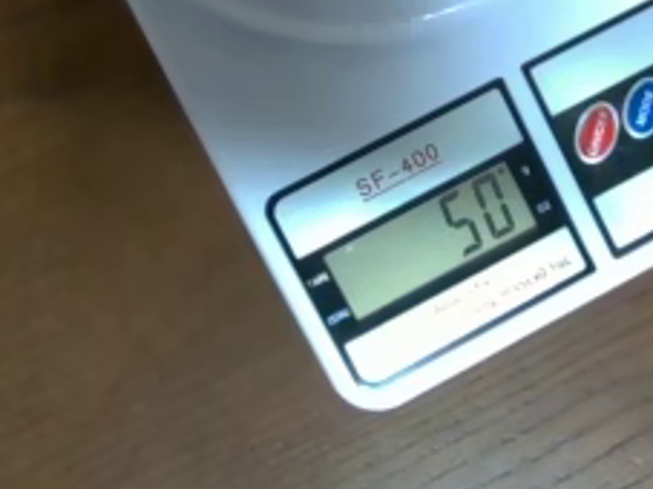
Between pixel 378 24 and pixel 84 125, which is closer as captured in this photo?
pixel 378 24

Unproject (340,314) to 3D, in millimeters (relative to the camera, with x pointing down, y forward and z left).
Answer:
(17, 235, -4)

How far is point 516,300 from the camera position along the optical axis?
23.6 centimetres

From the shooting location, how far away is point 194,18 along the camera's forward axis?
9.16 inches

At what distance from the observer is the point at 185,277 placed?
0.255 m

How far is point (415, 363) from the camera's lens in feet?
0.777

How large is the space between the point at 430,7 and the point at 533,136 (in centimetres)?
4.3

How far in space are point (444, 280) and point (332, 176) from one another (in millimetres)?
38

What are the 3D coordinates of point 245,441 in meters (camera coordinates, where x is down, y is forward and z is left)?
(0.052, 0.253, 0.020)

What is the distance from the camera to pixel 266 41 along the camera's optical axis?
0.232 meters

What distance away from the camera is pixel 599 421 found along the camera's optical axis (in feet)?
0.820

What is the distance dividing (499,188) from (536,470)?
3.09 inches

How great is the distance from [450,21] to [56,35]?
0.106 meters

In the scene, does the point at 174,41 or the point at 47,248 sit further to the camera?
the point at 47,248

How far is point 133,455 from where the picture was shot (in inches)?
10.01

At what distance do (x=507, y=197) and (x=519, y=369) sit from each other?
1.95 inches

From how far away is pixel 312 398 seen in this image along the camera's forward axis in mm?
253

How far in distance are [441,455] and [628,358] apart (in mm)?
58

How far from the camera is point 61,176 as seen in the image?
0.257m

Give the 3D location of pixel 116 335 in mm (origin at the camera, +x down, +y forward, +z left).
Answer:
(24, 255, 54)
